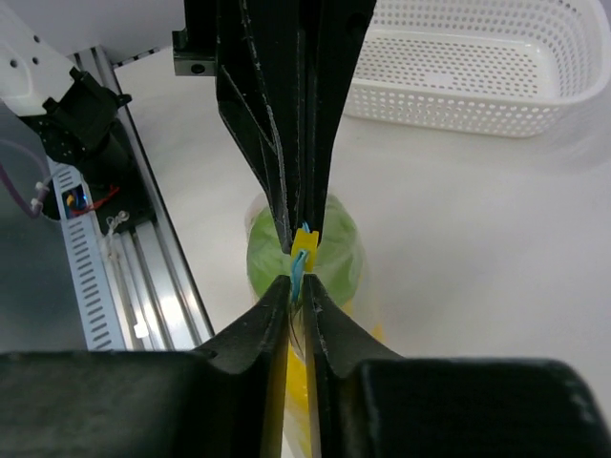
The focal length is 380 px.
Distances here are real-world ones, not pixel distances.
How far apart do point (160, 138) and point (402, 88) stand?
1.141 feet

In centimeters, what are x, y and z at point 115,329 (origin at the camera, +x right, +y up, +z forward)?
(-21.5, -11.0, 42.0)

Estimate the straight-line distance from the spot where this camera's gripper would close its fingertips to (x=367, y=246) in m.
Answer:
0.297

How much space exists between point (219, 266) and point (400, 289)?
21.0cm

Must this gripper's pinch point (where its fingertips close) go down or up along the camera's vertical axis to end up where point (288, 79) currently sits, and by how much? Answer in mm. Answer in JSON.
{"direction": "up", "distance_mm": 70}

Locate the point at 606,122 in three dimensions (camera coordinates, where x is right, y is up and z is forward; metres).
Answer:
(0.395, 0.144, 0.485)

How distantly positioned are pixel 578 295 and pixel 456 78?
0.337m

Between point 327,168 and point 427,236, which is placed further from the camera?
point 427,236

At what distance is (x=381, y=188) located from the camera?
0.471 m

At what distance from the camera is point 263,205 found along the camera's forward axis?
47.6cm

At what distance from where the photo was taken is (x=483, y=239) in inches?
16.75

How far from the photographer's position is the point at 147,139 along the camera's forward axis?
0.552 meters

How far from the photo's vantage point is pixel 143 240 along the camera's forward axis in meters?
0.472

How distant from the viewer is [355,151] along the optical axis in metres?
0.503

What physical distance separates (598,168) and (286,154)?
0.492m

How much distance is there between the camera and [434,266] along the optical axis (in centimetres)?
41.7

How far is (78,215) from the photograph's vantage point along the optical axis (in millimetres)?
498

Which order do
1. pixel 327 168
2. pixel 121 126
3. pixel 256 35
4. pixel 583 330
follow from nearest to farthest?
pixel 256 35 < pixel 327 168 < pixel 583 330 < pixel 121 126

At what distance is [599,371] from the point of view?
35.2 cm

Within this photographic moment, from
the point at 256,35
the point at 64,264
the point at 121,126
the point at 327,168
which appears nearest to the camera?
the point at 256,35

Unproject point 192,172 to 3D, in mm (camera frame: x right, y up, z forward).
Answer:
(-156, 83, 515)

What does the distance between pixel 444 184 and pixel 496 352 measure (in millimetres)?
204

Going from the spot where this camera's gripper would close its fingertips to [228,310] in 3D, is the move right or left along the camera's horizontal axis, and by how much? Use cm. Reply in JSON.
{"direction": "left", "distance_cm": 8.2}

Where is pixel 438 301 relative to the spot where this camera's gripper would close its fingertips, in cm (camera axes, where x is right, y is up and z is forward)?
(14.6, -5.4, 25.0)

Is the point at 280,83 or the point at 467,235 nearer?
the point at 280,83

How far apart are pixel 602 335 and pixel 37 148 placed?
2.530 ft

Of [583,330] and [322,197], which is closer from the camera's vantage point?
[322,197]
